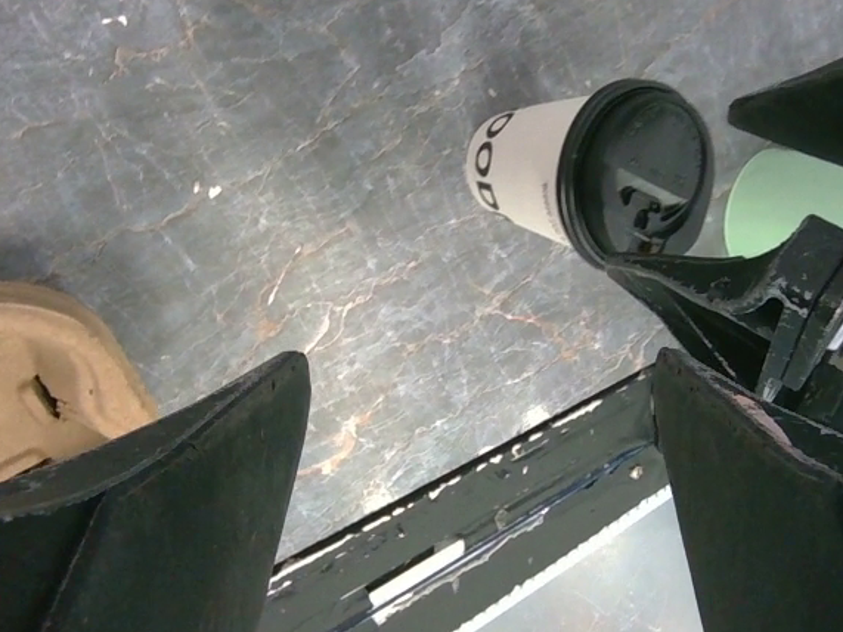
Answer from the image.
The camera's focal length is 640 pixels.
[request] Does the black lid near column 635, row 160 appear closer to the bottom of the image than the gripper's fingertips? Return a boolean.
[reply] false
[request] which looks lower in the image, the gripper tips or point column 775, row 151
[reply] the gripper tips
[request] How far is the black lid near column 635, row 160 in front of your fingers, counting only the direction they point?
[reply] 13.8 cm
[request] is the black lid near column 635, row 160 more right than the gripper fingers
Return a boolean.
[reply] true
